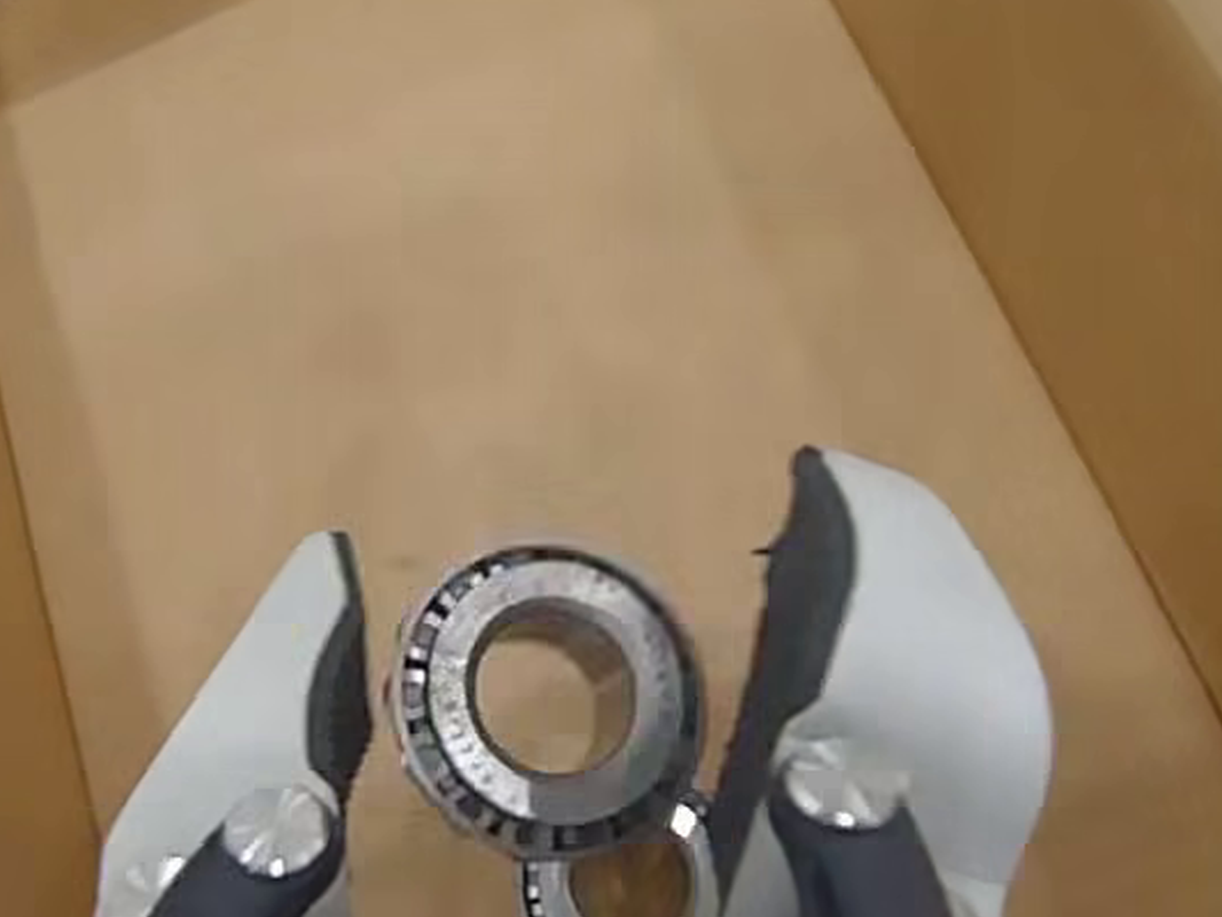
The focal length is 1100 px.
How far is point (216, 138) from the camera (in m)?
0.24
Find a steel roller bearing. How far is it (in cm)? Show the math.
Location: (562, 599)
Opposite edges: (509, 549), (585, 854)
Span in the image = √((585 - 509)² + (854 - 549)²) = 314 px
Real span ≈ 3.5 cm
Distance from the camera = focal length × real span / span in the image = 1100 × 3.5 / 314 = 12.3 cm
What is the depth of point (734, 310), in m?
0.21
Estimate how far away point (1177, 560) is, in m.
0.17
